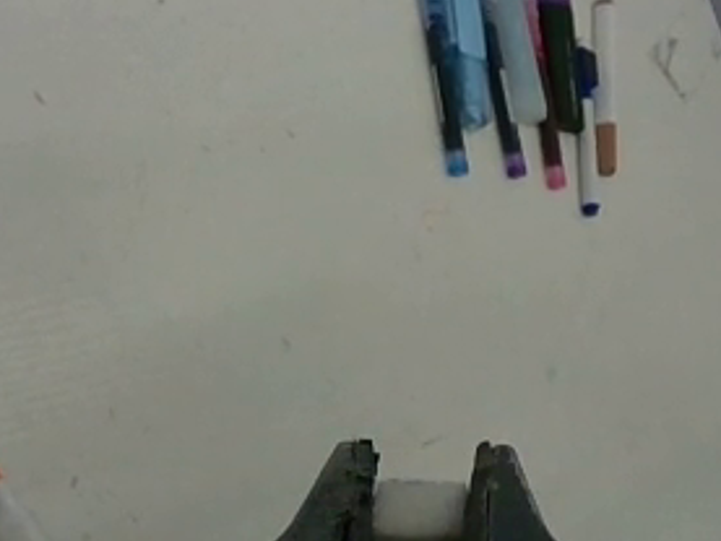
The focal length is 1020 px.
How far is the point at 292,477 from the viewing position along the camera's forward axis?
0.400 meters

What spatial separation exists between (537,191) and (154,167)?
8.69 inches

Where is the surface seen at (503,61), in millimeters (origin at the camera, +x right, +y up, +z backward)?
(77, 112, -540)

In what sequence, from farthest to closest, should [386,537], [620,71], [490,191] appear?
[620,71], [490,191], [386,537]

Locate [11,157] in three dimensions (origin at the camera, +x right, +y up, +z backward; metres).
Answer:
(-0.118, 0.039, -0.368)

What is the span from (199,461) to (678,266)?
345 millimetres

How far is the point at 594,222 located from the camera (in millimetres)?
562

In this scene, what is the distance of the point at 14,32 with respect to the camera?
0.383 m

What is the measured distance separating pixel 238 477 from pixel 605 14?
0.388m

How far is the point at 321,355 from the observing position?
1.390 ft

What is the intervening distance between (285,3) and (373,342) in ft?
0.514

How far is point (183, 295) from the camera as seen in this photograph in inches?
15.48

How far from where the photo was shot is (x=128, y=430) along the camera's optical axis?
36.6cm

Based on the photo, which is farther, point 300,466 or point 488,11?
point 488,11

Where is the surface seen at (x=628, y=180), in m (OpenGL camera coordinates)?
(0.161, 0.054, -0.595)

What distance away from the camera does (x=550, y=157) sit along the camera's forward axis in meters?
0.550

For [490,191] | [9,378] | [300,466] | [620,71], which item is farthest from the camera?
[620,71]

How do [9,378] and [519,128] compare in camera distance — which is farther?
[519,128]

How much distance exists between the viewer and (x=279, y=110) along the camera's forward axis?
1.467 ft

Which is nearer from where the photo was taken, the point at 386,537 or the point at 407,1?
the point at 386,537

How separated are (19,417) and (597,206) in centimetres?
33.9

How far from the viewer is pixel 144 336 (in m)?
0.379

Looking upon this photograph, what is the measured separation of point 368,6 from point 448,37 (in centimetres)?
4.5
